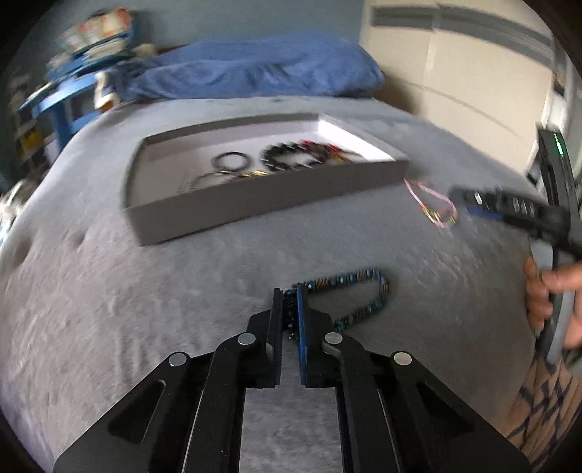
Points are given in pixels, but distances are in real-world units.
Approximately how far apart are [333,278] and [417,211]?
0.444ft

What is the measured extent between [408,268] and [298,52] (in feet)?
3.872

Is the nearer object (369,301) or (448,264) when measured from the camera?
(369,301)

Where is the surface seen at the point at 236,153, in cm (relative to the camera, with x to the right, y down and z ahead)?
(-7.0, -10.9, 26.3)

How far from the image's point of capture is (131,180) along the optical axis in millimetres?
162

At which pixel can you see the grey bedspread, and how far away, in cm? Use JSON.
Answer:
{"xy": [182, 309], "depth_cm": 11.2}

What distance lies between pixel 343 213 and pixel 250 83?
917 millimetres

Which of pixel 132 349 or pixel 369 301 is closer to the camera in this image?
pixel 132 349

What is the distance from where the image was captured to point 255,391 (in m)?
0.085

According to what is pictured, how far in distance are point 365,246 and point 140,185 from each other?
218 millimetres

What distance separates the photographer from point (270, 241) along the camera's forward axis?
0.157 metres

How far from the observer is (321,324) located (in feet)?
0.288

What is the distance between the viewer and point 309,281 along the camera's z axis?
13.4 centimetres

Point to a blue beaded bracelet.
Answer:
[358,291]

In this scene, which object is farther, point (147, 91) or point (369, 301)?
point (147, 91)

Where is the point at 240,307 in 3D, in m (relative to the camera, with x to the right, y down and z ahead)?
(-0.028, 0.037, 0.118)

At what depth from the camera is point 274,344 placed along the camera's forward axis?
0.077m

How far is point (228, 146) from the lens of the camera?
28.2 cm

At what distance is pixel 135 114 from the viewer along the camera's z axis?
0.529 meters
